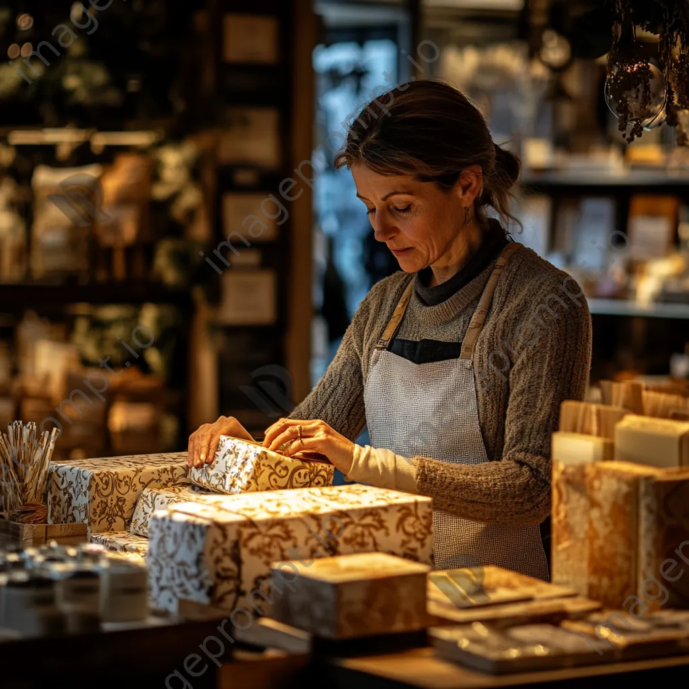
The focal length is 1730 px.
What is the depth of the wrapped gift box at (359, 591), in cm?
163.2
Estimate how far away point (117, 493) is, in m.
2.091
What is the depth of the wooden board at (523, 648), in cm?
157.4
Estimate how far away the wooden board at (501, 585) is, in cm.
171.4
